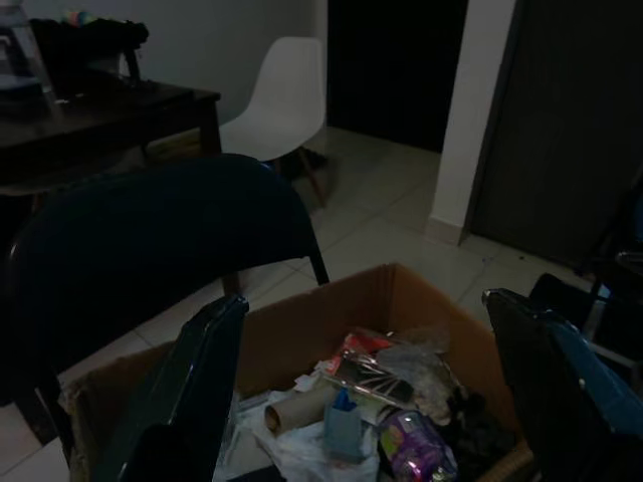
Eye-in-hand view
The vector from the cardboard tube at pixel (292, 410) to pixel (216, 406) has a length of 0.45 m.
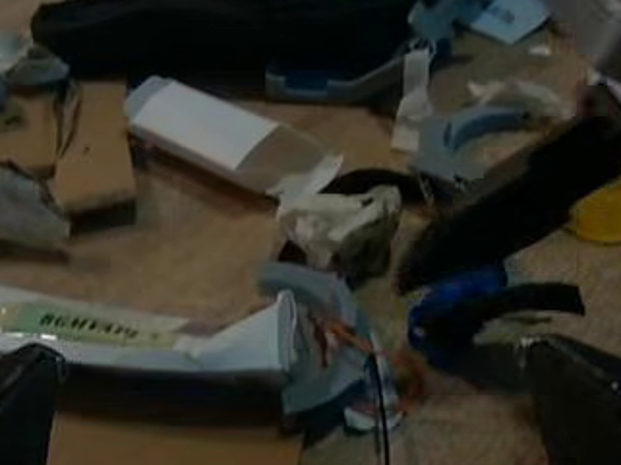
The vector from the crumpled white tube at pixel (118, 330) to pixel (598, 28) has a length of 0.16 m.
